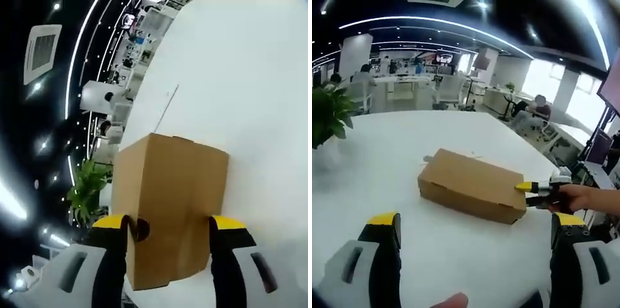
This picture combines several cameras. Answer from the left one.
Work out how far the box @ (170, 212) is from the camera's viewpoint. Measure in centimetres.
The distance from the camera to the box @ (170, 212) is 9.8 centimetres.
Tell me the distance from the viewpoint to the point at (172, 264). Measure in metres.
From the lens, the point at (172, 264) is about 0.095 metres away.
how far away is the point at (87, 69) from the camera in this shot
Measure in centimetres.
In this image, the depth of the point at (87, 69) is roughly 441.5 centimetres.
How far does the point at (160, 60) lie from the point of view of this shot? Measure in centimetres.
In this image, the depth of the point at (160, 60) is roughly 46.7 centimetres.
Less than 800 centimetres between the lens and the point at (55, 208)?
yes
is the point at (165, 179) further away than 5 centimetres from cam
yes
